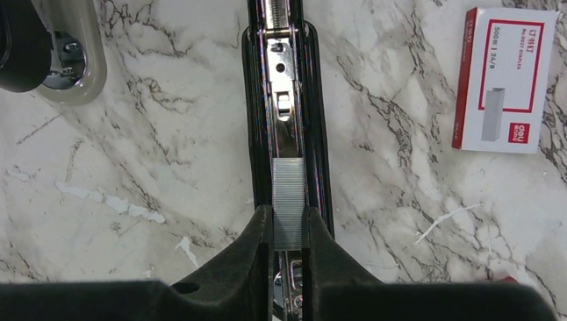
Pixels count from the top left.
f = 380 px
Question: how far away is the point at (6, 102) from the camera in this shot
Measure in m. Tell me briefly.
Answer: Measured from the camera, the point at (6, 102) is 0.206 m away.

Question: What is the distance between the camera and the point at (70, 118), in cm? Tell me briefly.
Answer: In this image, the depth of the point at (70, 118) is roughly 20.5 cm.

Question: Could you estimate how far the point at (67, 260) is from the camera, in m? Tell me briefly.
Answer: The point at (67, 260) lies at roughly 0.216 m from the camera.

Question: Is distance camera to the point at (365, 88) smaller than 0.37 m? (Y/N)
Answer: Y

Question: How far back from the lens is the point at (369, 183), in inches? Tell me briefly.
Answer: The range from the camera to the point at (369, 183) is 7.8 in.

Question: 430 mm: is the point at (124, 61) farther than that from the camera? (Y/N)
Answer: N

